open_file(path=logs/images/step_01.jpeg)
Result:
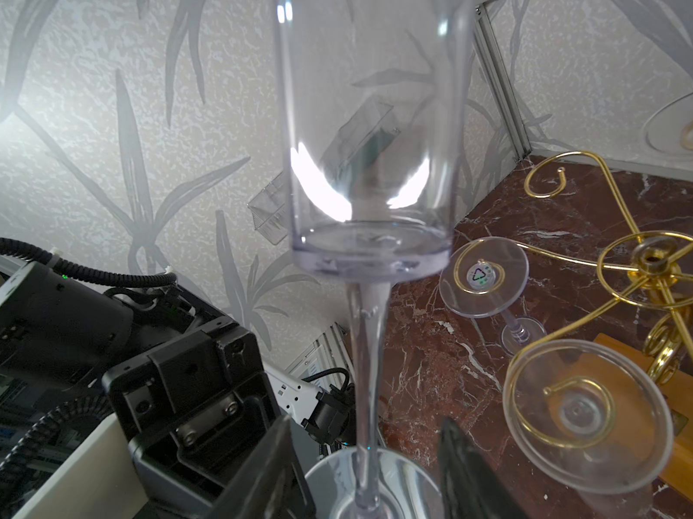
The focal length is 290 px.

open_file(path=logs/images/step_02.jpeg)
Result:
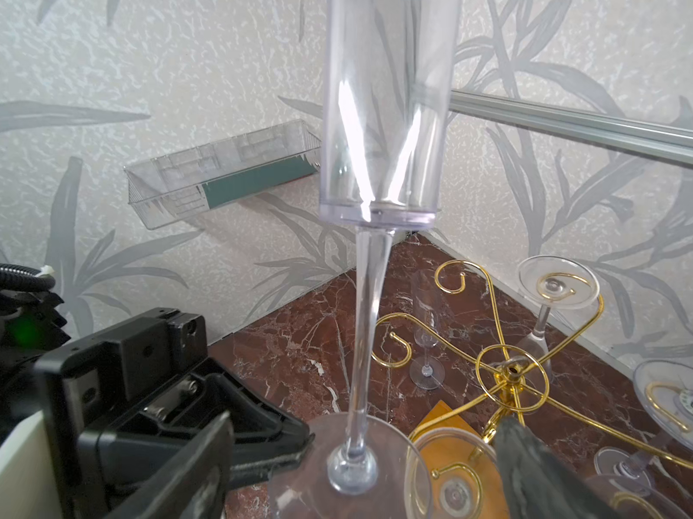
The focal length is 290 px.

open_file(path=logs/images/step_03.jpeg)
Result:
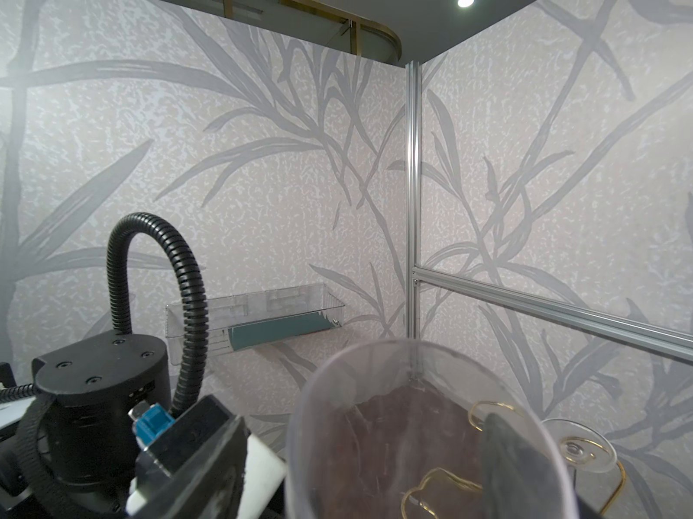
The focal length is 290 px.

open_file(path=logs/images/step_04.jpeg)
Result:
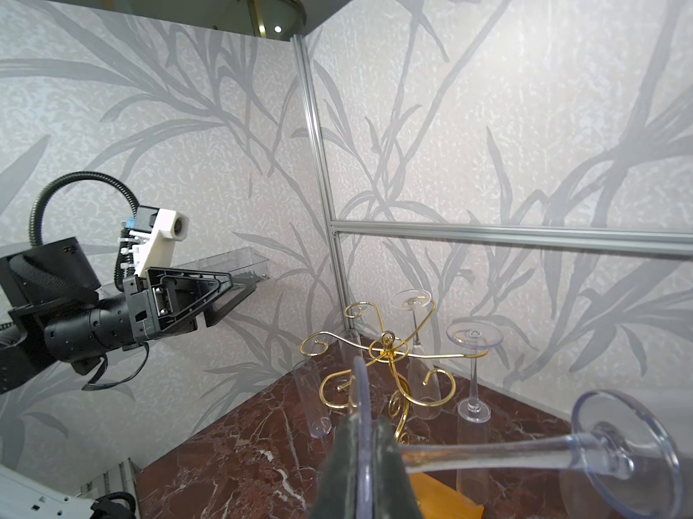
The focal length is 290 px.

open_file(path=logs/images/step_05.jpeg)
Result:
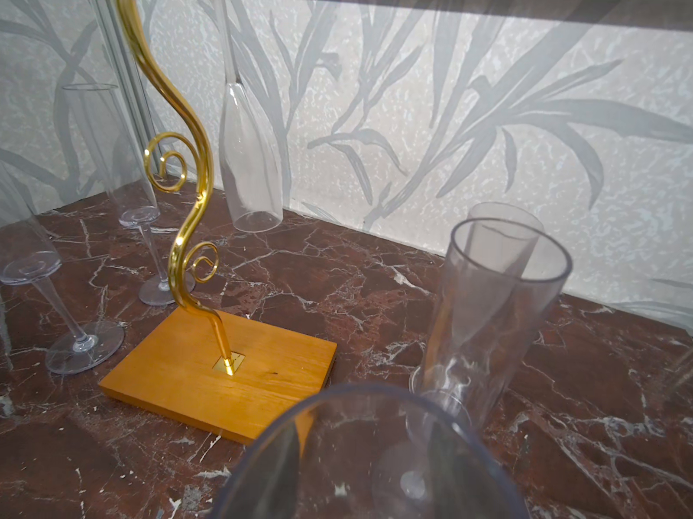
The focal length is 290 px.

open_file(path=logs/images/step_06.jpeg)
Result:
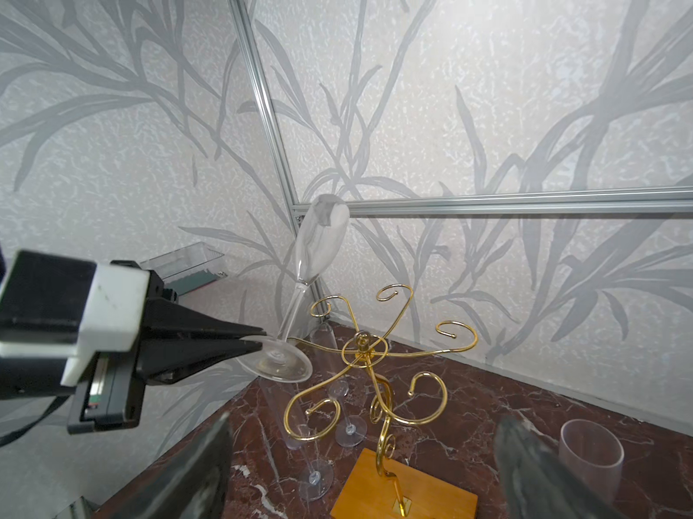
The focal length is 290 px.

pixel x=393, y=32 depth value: 58cm
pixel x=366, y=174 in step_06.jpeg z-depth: 76cm
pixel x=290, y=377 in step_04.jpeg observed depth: 93cm
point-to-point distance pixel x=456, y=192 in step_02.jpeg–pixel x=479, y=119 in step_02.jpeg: 19cm
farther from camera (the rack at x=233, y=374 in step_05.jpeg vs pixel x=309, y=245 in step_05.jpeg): pixel x=309, y=245 in step_05.jpeg
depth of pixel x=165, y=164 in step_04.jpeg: 74cm
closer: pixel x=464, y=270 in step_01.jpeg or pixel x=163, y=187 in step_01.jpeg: pixel x=464, y=270 in step_01.jpeg
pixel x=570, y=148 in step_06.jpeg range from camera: 47cm
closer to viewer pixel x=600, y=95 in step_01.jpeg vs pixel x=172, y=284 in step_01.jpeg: pixel x=172, y=284 in step_01.jpeg
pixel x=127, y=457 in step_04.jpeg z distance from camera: 75cm
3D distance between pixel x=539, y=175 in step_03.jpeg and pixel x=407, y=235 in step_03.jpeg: 39cm
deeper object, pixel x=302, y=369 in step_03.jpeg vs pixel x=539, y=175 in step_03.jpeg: pixel x=302, y=369 in step_03.jpeg
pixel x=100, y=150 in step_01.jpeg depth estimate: 58cm
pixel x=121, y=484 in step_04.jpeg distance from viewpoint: 68cm
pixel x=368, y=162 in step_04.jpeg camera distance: 88cm
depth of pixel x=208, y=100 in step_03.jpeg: 60cm
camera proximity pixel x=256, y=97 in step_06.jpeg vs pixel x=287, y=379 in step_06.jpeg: pixel x=287, y=379 in step_06.jpeg
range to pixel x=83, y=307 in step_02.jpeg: 63cm
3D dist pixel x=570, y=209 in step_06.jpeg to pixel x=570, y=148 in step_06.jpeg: 10cm
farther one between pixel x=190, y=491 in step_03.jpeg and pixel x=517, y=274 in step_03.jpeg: pixel x=517, y=274 in step_03.jpeg
